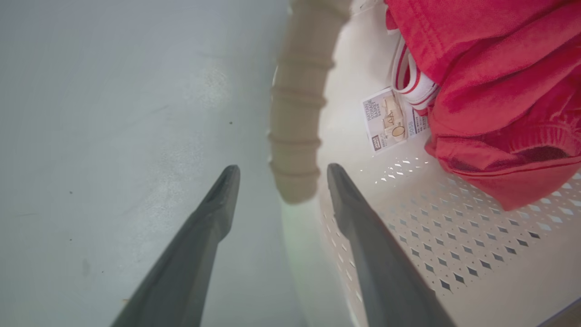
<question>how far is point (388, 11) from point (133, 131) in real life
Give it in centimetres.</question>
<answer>around 23.9 cm</answer>
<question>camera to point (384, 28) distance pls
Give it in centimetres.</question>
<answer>around 20.2 cm</answer>
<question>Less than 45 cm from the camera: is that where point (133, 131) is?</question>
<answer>yes</answer>
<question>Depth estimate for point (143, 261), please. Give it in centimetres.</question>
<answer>around 21.8 cm</answer>
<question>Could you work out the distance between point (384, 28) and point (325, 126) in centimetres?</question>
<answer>around 10.4 cm</answer>
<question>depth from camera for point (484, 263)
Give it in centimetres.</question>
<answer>around 19.0 cm</answer>
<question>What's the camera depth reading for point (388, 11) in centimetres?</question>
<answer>around 18.5 cm</answer>
